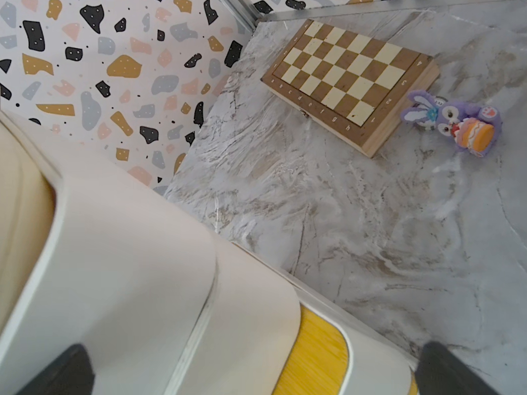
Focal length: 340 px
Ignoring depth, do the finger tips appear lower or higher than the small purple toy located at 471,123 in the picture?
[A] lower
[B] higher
A
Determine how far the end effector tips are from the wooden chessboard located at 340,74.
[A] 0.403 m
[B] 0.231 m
A
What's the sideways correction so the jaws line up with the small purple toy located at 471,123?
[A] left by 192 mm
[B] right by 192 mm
B
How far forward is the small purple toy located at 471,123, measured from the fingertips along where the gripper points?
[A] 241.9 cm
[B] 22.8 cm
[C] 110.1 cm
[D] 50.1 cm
B
